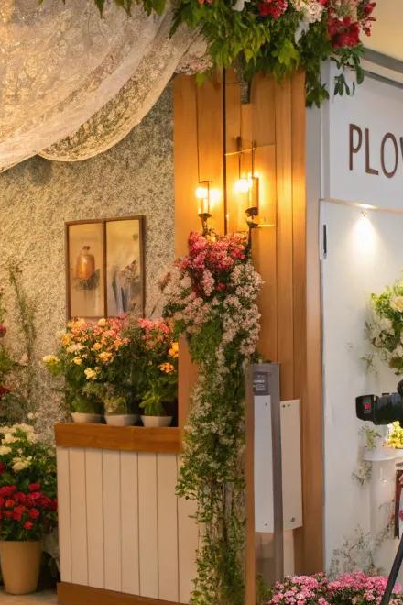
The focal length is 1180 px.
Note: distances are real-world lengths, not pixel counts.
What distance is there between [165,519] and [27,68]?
108 inches

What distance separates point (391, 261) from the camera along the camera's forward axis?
668cm

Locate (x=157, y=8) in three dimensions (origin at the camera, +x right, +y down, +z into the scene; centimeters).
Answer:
(-18, -115, 476)

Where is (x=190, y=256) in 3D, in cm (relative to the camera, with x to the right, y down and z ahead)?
(-6, -22, 581)

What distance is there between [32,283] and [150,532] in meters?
2.03

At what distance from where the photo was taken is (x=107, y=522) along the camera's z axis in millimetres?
6688

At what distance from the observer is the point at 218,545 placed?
19.2ft

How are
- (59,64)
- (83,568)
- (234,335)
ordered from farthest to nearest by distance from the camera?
(83,568) > (234,335) > (59,64)

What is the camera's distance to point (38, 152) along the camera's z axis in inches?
223

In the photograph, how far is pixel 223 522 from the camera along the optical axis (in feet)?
19.1

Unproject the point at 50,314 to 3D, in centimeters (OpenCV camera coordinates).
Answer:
(-98, 8, 761)

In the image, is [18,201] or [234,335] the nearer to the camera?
[234,335]

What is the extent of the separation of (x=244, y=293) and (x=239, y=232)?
47 cm

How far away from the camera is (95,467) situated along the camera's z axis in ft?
22.2

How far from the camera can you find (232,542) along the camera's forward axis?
5820mm

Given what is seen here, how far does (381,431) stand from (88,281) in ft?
6.90

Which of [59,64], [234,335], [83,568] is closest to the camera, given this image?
[59,64]

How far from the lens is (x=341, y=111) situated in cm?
617

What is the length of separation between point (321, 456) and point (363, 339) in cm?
80

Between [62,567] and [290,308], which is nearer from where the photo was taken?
[290,308]

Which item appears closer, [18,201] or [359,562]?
[359,562]

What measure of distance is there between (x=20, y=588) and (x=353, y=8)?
13.0 ft

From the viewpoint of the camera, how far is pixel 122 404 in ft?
21.9
